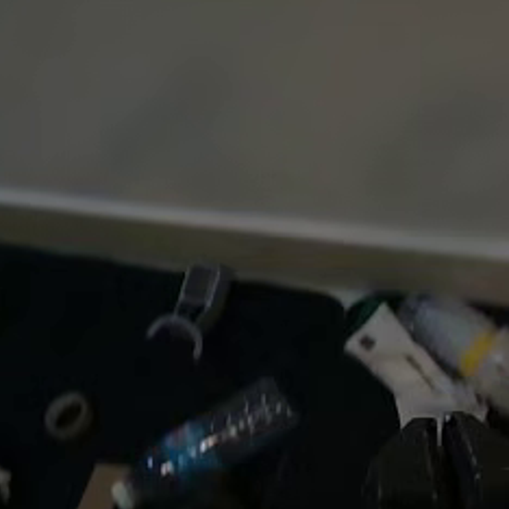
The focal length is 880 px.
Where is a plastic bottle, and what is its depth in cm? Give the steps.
Position in the image: (255, 416)
Endpoints: (114, 498), (286, 400)
Size in the image = sqrt((286 - 114)**2 + (498 - 400)**2) = 198 px
True size ~ 17.5 cm
Depth = focal length * true size / size in the image = 880 * 17.5 / 198 = 77.8 cm
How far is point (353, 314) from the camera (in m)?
0.849
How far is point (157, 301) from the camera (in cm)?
92.2
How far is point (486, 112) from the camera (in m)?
0.654
